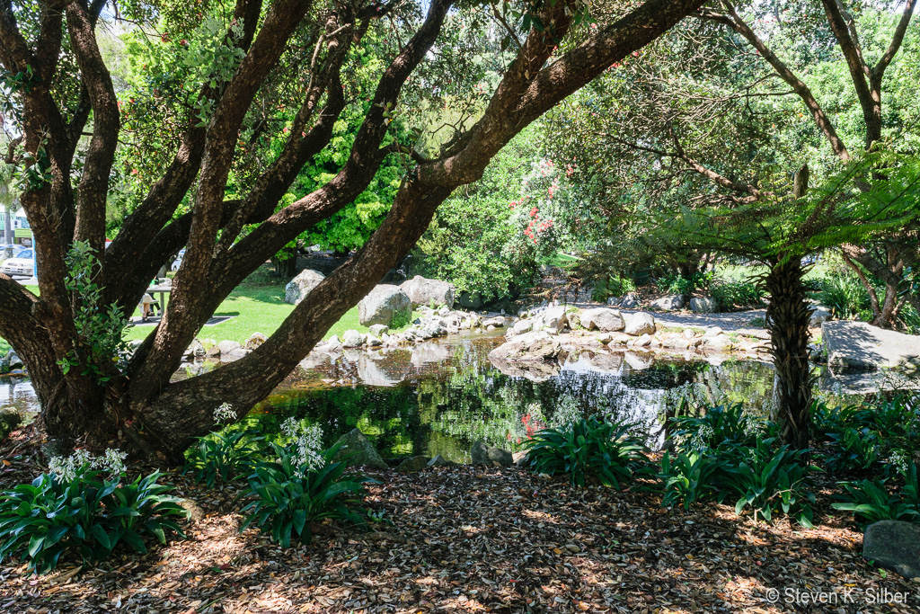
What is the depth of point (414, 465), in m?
5.39
